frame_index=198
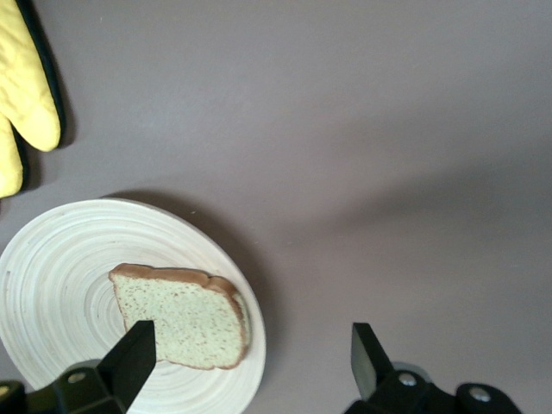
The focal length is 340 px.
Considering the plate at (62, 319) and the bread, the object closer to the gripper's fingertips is the bread.
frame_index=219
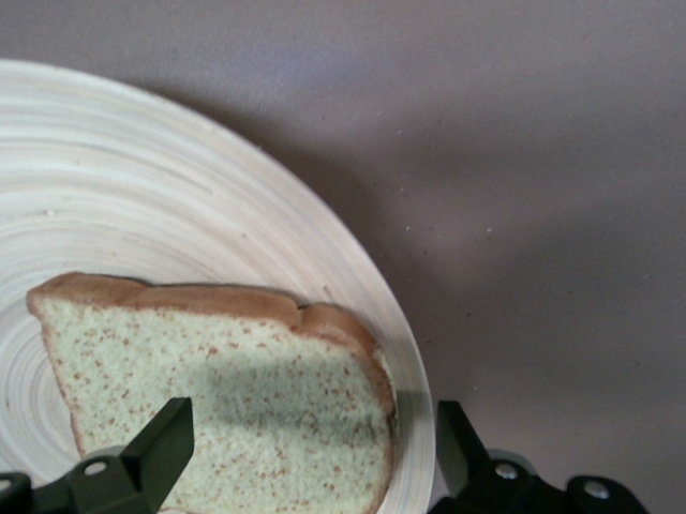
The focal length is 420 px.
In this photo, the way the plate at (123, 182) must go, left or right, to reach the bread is right.
